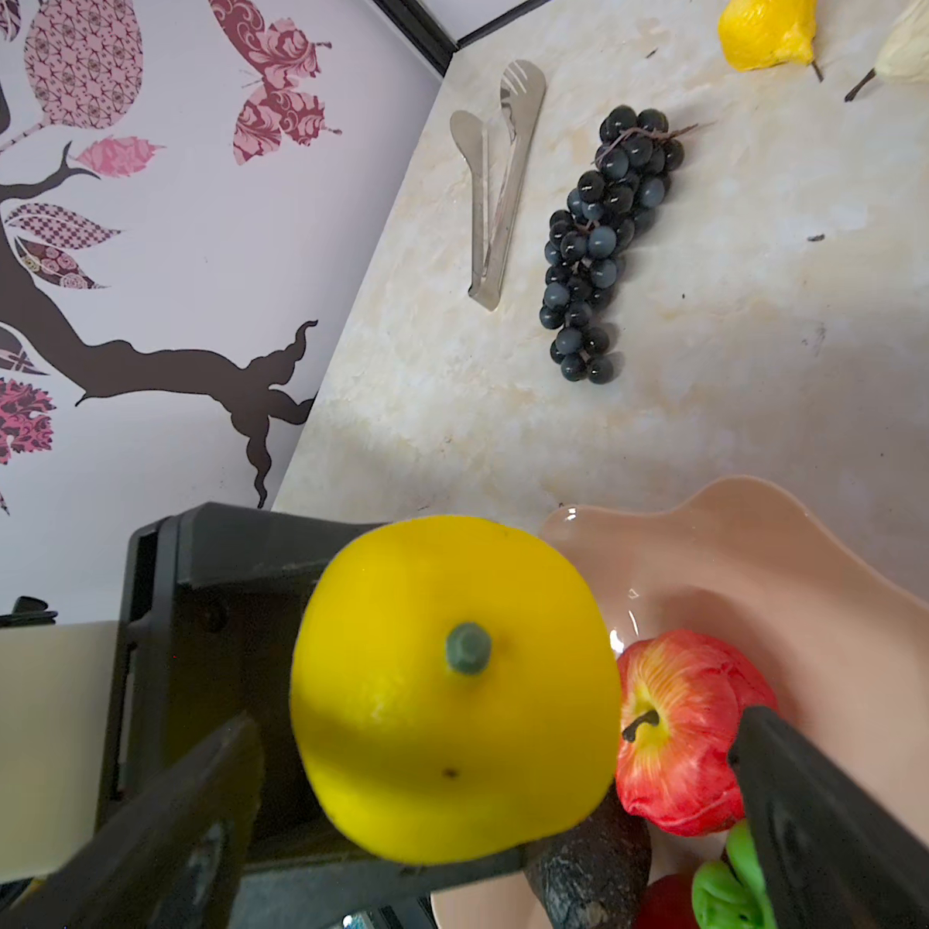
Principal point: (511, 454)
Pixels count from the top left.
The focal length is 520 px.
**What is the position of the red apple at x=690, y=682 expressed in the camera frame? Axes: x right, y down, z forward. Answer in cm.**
(7.3, 8.5, 19.6)

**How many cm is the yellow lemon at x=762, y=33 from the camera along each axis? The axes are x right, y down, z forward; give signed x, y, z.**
(15.9, -22.6, 30.9)

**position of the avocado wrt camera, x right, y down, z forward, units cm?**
(3.4, 14.7, 19.1)

